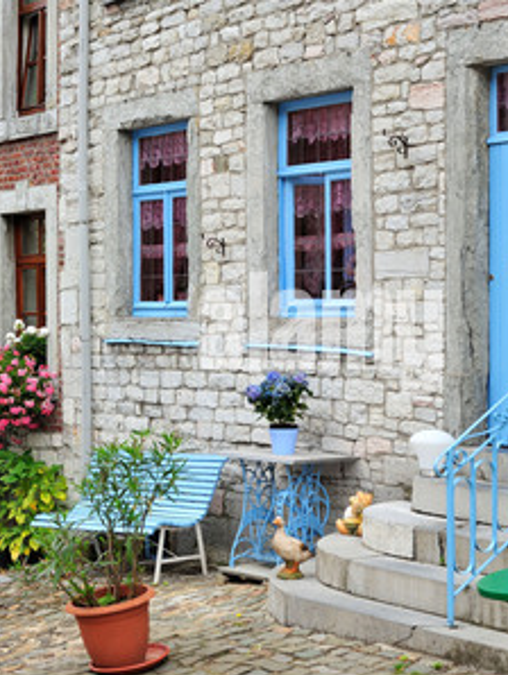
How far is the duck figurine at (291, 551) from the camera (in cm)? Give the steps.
Edges: (280, 516), (293, 579)
True span ≈ 37.9 cm
Apparent span = √((293 - 280)² + (579 - 516)²) = 64 px
Focal length ≈ 1260 px
Depth = focal length × true span / apparent span = 1260 × 37.9 / 64 = 746.2 cm
